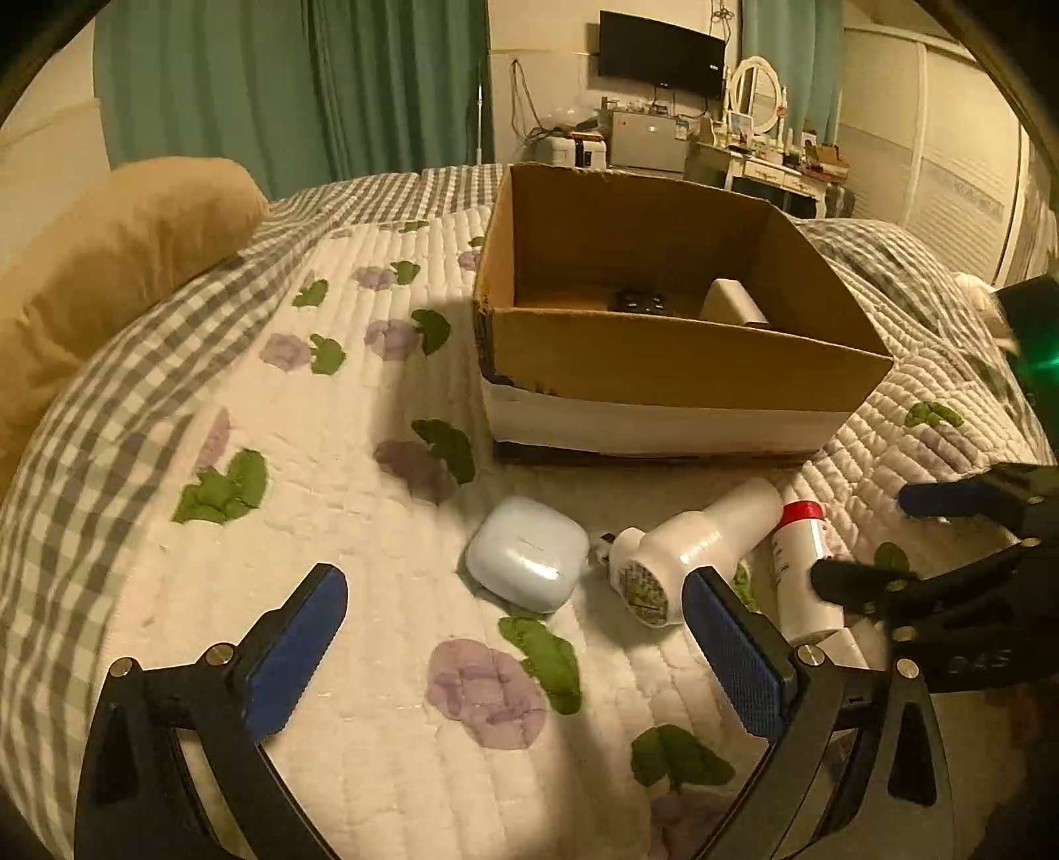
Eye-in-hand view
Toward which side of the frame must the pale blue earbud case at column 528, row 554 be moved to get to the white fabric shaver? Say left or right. right
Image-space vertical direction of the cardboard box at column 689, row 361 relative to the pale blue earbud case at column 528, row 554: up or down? up
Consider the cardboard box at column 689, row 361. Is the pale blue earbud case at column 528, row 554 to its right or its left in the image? left
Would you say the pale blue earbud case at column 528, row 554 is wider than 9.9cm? no
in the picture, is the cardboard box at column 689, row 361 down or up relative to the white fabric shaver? up
